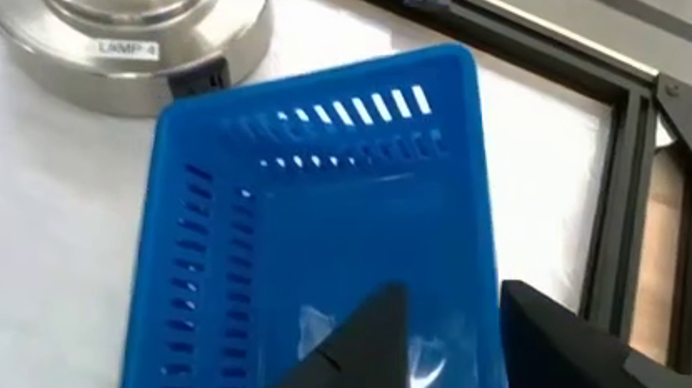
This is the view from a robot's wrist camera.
[request] What's the camera depth reading for pixel (290, 312)?
[reply] From the lens, pixel (290, 312) is about 22 cm away.
[request] From where the camera sits, does pixel (49, 237) lie nearer than pixel (304, 268)? (yes/no)
[reply] No.
[request] Where in the image do you see the blue gridded basket, and how far from the camera (in cm)?
[reply] (302, 238), 22 cm
